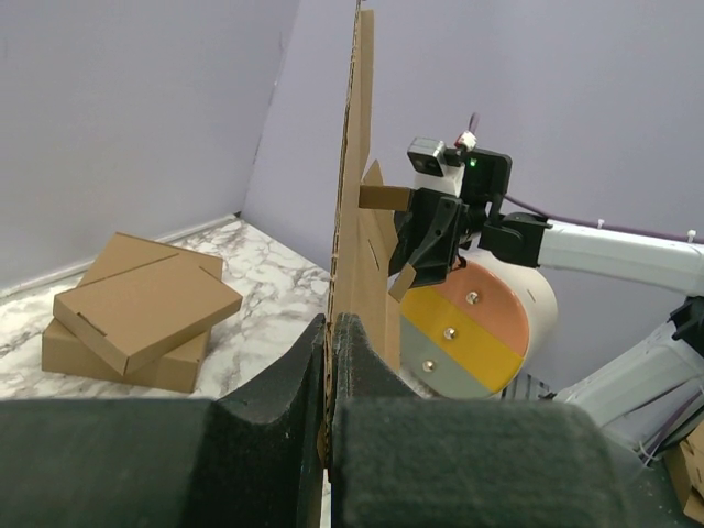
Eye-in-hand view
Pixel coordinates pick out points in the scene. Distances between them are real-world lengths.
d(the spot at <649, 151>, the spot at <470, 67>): 33.7 cm.
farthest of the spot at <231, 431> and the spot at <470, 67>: The spot at <470, 67>.
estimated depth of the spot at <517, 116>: 77.8 cm.
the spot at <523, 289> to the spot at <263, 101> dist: 67.4 cm.
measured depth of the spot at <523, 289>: 67.3 cm.
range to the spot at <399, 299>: 47.3 cm.
